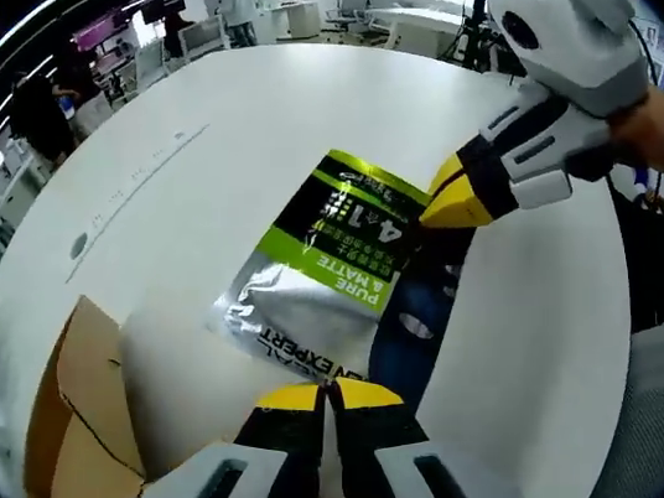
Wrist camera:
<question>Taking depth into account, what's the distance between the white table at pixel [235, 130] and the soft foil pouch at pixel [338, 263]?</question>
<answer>distance from the white table at pixel [235, 130] to the soft foil pouch at pixel [338, 263] is roughly 24.7 centimetres</answer>
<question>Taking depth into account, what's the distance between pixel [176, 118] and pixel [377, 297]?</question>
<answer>distance from pixel [176, 118] to pixel [377, 297] is roughly 44.7 centimetres</answer>
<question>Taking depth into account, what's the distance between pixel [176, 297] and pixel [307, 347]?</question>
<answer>distance from pixel [176, 297] to pixel [307, 347] is roughly 11.2 centimetres</answer>
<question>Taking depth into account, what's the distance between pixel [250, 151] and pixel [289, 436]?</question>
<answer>distance from pixel [250, 151] to pixel [289, 436] is roughly 26.8 centimetres</answer>
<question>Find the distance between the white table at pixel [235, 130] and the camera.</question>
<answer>The white table at pixel [235, 130] is at a depth of 29.3 centimetres.</answer>
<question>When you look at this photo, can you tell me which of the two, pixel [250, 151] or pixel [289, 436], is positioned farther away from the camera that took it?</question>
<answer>Of pixel [250, 151] and pixel [289, 436], the one with the larger depth is pixel [250, 151].</answer>
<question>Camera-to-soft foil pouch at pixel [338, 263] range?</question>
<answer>Looking through the camera, the soft foil pouch at pixel [338, 263] is about 15.1 centimetres away.</answer>
